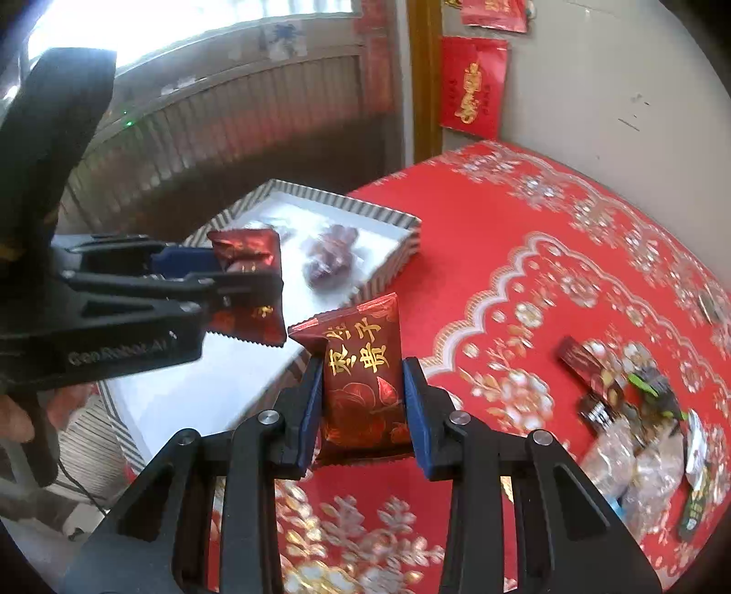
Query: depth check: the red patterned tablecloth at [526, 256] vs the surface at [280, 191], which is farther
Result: surface at [280, 191]
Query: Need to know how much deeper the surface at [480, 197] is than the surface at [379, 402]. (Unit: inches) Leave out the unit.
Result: 9.6
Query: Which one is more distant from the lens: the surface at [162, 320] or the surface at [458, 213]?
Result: surface at [458, 213]
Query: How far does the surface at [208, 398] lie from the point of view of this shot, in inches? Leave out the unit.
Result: 7.7
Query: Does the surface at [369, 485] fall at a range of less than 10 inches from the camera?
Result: yep
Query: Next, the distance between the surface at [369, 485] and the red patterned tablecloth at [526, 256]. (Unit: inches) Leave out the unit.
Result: 10.5
